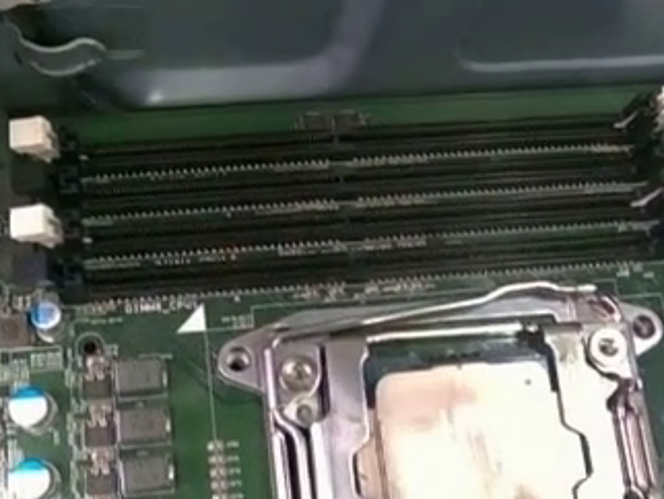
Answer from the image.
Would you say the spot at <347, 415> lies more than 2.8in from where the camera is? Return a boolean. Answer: True
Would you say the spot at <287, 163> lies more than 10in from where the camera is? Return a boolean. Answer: False
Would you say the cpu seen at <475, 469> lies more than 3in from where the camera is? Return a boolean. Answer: True
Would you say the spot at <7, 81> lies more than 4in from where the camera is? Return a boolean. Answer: True
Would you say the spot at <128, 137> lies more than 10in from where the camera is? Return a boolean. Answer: False
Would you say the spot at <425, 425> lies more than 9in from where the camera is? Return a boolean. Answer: False
